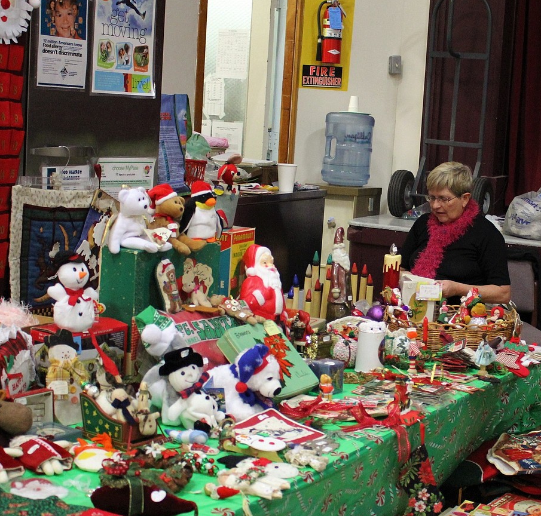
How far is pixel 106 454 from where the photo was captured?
5.41 ft

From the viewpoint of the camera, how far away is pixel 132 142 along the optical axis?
9.43ft

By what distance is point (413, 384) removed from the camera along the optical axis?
2.38 m

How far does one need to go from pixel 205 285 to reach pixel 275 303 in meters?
0.20

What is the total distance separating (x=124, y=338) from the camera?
6.61 feet

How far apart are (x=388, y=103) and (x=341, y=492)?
14.0ft

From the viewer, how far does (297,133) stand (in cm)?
567

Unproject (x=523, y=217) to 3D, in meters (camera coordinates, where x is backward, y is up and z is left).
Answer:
(-4.77, 0.23, -1.42)

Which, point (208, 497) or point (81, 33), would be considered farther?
point (81, 33)

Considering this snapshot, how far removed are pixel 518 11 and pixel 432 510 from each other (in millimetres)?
4161

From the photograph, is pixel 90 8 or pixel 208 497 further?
pixel 90 8

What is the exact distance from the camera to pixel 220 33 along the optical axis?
5.83 m

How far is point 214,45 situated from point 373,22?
112cm

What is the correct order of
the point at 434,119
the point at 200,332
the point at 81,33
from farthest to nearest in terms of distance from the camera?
1. the point at 434,119
2. the point at 81,33
3. the point at 200,332

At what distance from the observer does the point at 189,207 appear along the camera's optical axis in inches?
87.4

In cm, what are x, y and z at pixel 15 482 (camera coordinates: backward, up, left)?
(-151, -41, 46)

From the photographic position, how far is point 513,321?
114 inches

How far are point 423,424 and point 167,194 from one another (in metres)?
0.89

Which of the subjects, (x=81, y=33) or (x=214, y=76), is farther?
(x=214, y=76)

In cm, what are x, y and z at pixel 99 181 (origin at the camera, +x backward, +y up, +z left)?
(-276, 25, 56)

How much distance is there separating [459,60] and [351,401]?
377cm

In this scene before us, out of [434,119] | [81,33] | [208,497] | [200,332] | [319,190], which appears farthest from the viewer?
[434,119]

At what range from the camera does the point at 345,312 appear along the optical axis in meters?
2.76
